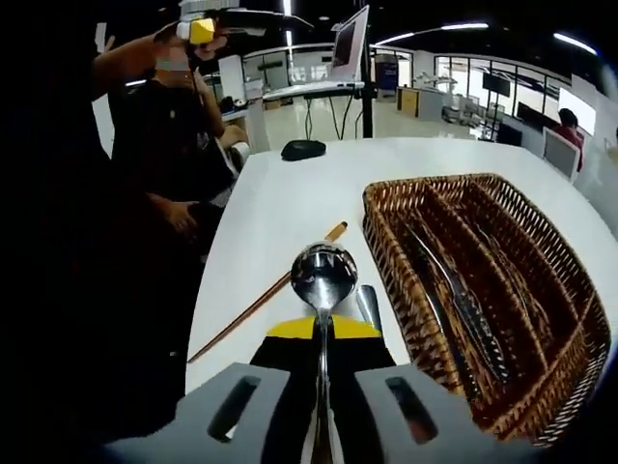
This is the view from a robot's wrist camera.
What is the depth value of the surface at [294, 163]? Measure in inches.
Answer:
About 16.3 in
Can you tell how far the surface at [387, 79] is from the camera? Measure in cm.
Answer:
About 504.4 cm
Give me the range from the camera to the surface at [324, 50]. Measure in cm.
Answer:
About 471.3 cm
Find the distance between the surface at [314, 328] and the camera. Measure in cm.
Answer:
About 9.6 cm
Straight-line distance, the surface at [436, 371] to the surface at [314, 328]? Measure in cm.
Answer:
About 8.8 cm
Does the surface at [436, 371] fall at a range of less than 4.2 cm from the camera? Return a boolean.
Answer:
False
